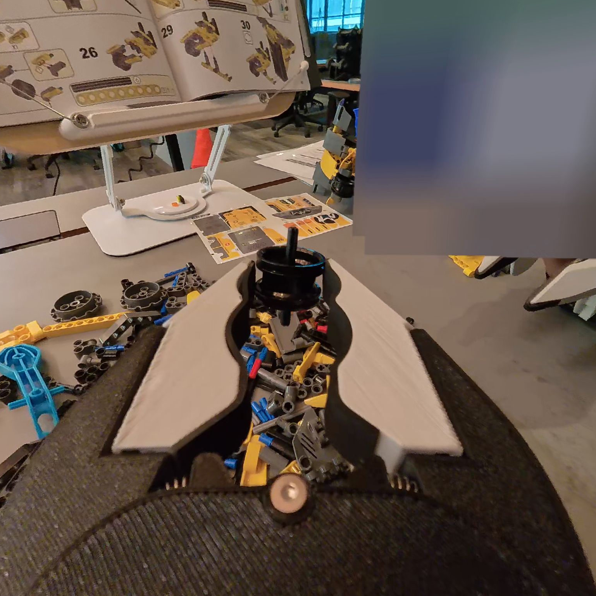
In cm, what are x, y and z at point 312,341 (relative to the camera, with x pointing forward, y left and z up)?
(24.3, -1.2, -3.4)

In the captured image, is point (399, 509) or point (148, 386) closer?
point (399, 509)

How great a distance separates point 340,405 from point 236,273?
69 mm

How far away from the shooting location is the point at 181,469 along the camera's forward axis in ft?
0.206

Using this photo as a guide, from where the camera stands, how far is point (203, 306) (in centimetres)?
10.3

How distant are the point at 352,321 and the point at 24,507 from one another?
0.082 meters

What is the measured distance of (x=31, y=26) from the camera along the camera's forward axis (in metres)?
0.239

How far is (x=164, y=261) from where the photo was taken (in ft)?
1.140

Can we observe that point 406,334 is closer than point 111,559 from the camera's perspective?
No

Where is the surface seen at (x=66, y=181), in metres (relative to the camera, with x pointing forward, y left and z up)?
(2.690, 2.016, 1.006)

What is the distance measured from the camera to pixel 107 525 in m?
0.048

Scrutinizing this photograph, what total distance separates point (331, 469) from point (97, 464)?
13.3cm

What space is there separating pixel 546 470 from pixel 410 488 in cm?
17.4

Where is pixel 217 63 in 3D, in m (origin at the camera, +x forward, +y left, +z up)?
(0.309, 0.080, 0.233)

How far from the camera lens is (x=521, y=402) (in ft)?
0.687

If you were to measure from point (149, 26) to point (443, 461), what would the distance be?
393 mm

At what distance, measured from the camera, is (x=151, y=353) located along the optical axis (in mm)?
84

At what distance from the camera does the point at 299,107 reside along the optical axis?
13.061 feet

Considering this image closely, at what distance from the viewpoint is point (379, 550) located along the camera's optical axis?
4.6 centimetres

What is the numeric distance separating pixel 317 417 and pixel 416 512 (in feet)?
0.485
